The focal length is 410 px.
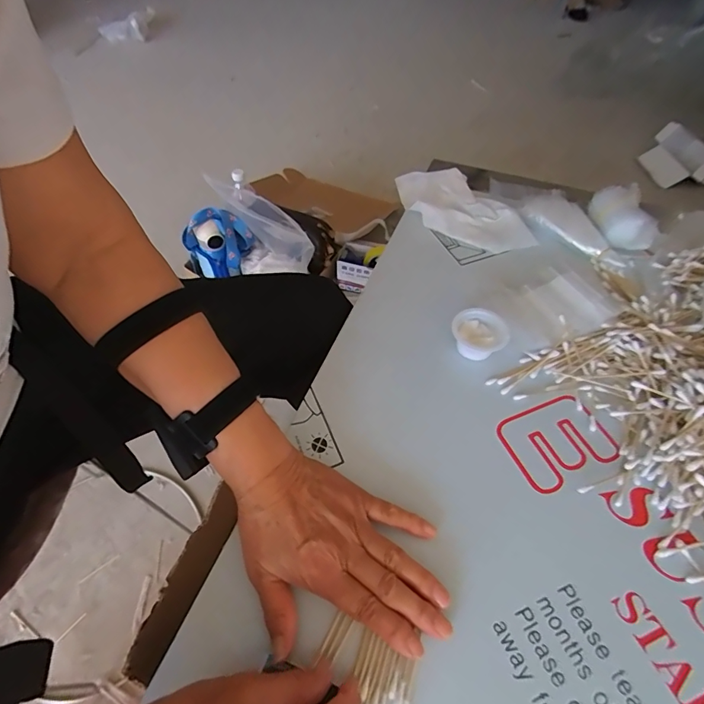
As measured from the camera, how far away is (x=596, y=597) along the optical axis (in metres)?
0.30

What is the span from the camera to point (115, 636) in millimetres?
661

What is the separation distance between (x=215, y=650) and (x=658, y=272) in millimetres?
559

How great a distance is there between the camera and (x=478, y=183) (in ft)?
1.96

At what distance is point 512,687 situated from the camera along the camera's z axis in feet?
0.90

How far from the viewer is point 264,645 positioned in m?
0.28

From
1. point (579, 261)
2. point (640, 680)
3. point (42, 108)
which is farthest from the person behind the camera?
point (579, 261)

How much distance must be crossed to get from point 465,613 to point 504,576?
0.04 meters

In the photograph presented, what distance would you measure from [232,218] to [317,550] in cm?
81.9

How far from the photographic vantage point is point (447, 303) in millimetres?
481

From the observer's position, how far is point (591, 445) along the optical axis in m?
0.36

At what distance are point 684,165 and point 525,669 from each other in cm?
168.6

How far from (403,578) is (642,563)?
0.18 m

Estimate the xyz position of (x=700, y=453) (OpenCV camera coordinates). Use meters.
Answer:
(0.269, 0.078, 0.323)

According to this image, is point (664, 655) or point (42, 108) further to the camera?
point (664, 655)

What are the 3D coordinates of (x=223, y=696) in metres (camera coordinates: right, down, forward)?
(-0.069, 0.185, 0.222)

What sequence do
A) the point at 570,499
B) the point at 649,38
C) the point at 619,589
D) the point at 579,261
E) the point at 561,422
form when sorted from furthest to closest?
the point at 649,38 → the point at 579,261 → the point at 561,422 → the point at 570,499 → the point at 619,589

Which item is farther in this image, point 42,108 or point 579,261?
point 579,261

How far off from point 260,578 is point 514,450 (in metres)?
0.23

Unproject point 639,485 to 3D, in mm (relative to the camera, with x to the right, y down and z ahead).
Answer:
(238, 110, 347)

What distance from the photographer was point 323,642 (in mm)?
284

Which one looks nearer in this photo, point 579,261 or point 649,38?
point 579,261

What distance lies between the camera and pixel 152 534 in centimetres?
74.1
